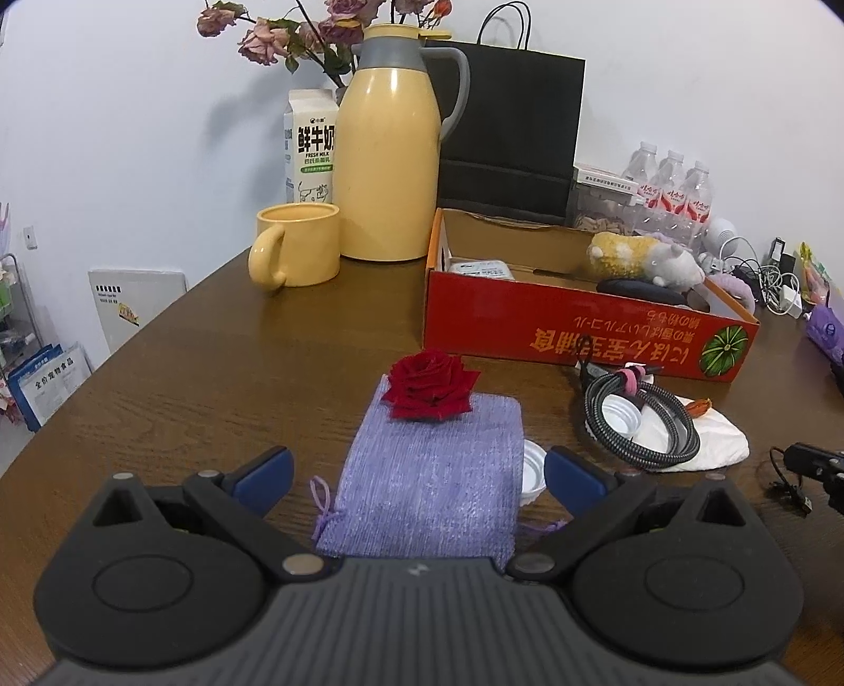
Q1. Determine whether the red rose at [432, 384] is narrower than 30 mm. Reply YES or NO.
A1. NO

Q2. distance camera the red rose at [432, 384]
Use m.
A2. Depth: 0.233 m.

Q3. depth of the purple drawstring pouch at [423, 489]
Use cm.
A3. It's roughly 19.0 cm from the lens.

